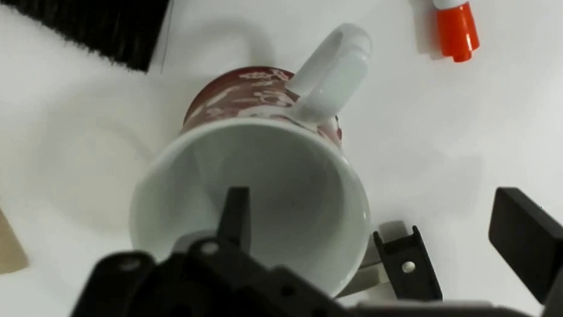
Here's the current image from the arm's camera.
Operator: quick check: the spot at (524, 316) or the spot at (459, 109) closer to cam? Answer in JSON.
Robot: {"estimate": "spot at (524, 316)"}
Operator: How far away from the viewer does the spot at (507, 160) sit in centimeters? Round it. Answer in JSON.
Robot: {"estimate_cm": 26}
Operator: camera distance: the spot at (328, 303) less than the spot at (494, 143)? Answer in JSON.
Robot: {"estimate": true}
